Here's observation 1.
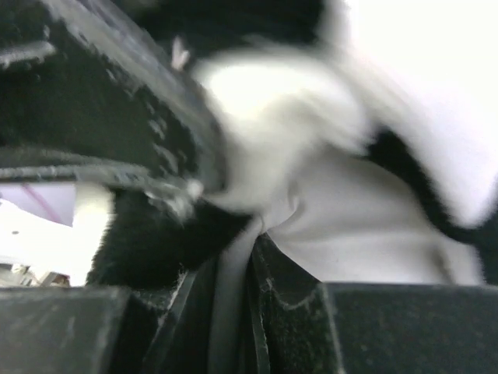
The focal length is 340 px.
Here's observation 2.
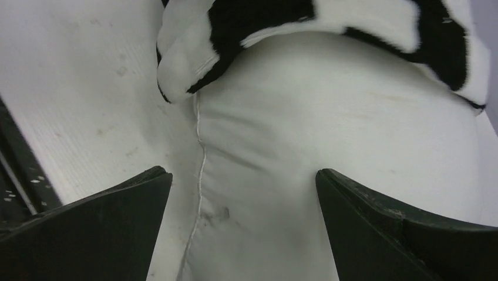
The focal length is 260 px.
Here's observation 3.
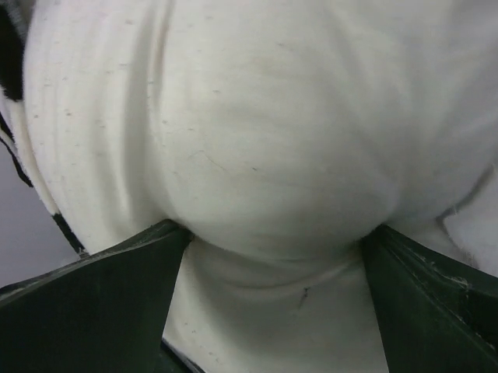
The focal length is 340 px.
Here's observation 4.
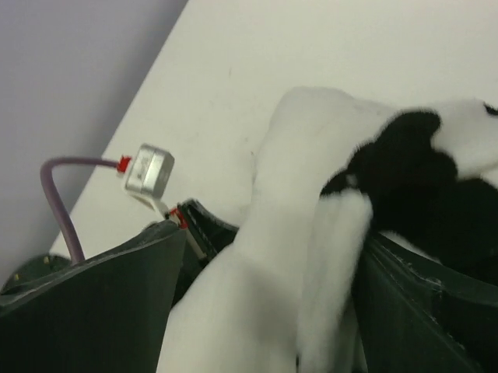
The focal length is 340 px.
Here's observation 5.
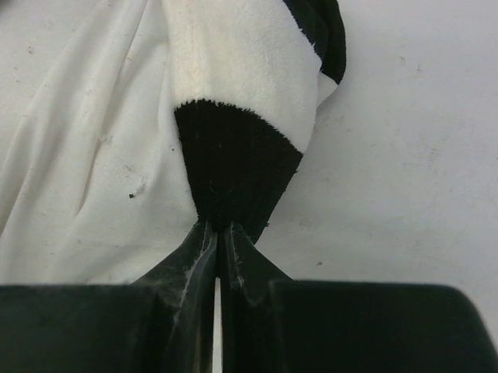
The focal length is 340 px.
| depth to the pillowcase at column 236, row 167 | 14.7cm |
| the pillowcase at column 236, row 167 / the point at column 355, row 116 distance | 20.1cm |
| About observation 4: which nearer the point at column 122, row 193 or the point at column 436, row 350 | the point at column 436, row 350 |
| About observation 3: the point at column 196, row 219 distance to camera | 13.1cm |
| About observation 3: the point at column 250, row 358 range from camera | 14.5cm |
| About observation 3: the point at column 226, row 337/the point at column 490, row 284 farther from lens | the point at column 226, row 337 |
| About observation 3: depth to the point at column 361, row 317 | 13.7cm |
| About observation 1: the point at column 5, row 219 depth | 37.7cm |
